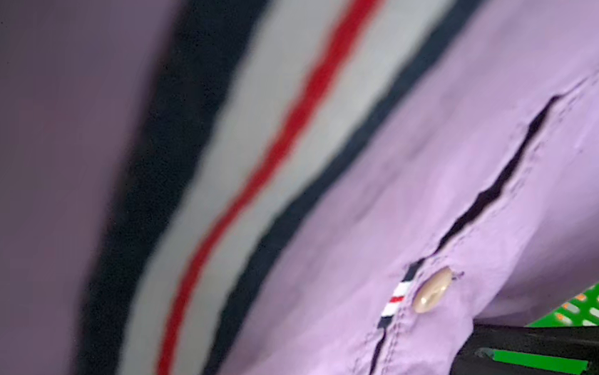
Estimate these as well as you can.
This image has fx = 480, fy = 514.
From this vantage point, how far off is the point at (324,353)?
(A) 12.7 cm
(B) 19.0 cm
A
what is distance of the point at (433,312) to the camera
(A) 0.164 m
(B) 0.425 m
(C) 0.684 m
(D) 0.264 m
A
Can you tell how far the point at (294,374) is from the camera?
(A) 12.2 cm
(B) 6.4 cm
A
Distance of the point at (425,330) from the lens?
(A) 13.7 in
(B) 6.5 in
B
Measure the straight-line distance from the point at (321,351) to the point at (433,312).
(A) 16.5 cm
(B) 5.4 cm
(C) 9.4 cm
B
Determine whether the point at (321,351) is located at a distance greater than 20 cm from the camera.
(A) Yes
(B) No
B
